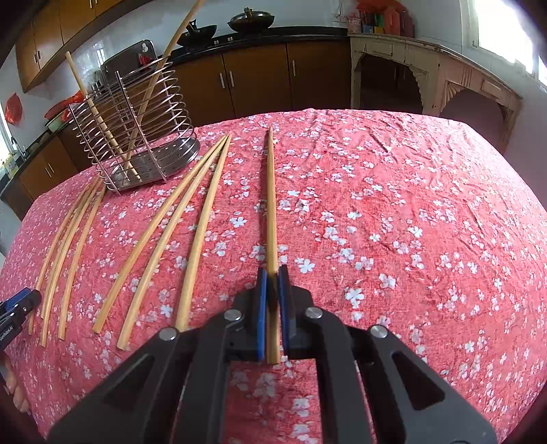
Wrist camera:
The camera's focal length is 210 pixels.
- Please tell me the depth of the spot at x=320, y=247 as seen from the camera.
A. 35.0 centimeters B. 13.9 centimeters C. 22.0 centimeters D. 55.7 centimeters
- B
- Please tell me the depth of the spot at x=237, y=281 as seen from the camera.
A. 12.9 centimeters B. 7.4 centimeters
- A
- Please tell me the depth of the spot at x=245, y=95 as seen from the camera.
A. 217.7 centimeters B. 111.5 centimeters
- B
